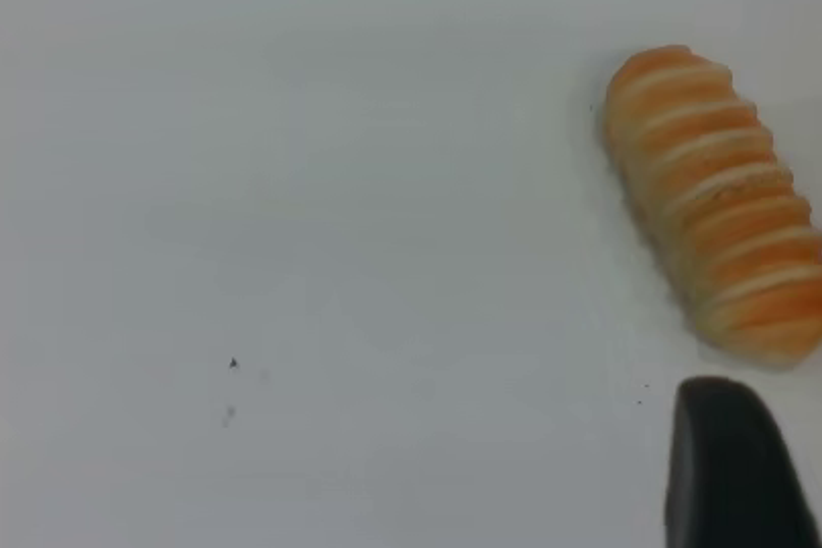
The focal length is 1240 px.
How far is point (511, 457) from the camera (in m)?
0.488
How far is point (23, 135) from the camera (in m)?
0.552
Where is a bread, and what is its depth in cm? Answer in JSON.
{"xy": [717, 206], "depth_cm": 50.3}
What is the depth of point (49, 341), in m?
0.507
